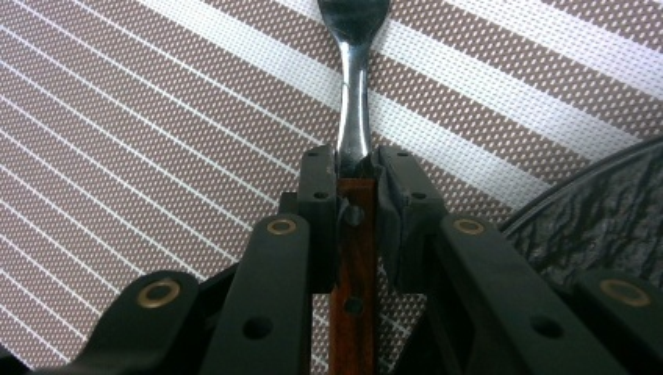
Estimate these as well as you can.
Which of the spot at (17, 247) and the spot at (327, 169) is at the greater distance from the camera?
The spot at (17, 247)
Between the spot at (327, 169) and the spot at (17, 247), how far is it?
15.0 cm
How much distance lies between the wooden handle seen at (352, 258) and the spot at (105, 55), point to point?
12.8 cm
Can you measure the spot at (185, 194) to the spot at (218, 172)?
1.6 cm
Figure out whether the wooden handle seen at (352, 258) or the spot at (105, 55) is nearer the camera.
The wooden handle seen at (352, 258)
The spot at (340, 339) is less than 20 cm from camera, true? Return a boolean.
True
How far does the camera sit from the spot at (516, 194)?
10.2 cm
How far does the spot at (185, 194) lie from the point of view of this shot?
12.7 cm
